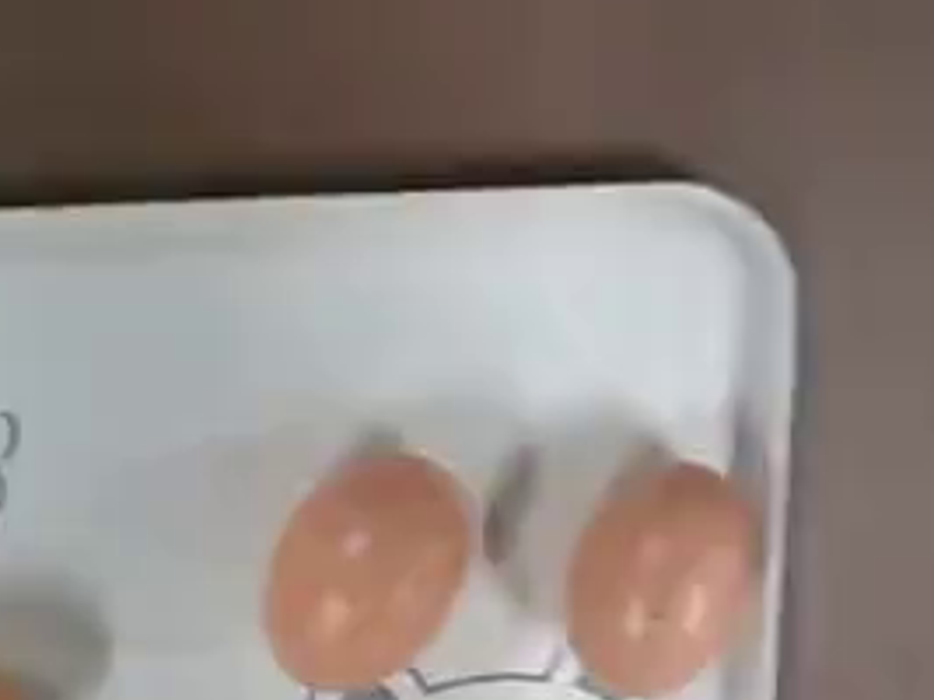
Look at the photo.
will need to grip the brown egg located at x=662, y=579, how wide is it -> That'd be about 0.045 metres.
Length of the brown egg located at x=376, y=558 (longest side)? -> That's around 0.058 metres.
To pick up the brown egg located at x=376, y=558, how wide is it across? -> I'd put it at 0.040 metres.
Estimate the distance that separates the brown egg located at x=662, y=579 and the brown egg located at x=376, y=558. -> The distance is about 0.069 metres.
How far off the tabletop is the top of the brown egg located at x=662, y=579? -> It reaches 0.030 metres.
